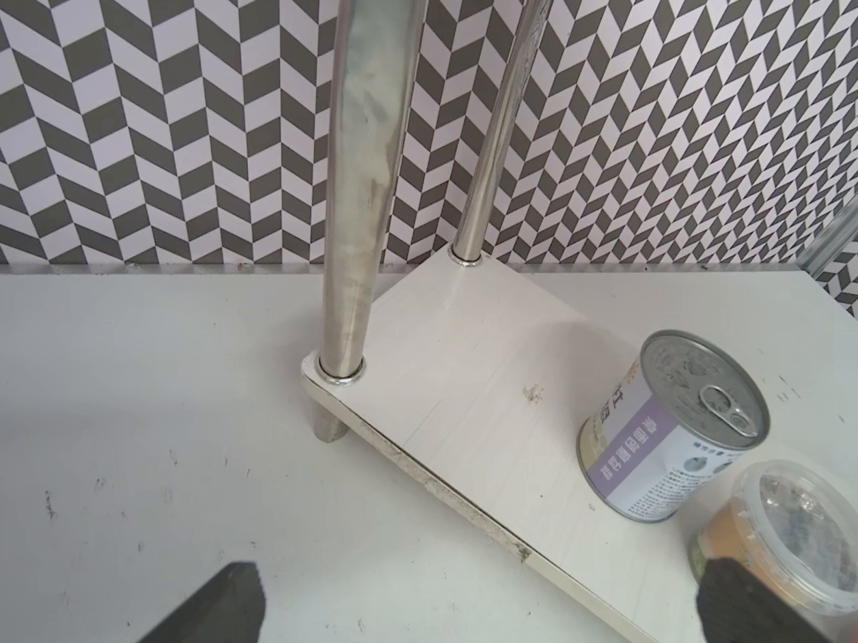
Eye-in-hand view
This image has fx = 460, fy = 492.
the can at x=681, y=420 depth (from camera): 0.239 m.
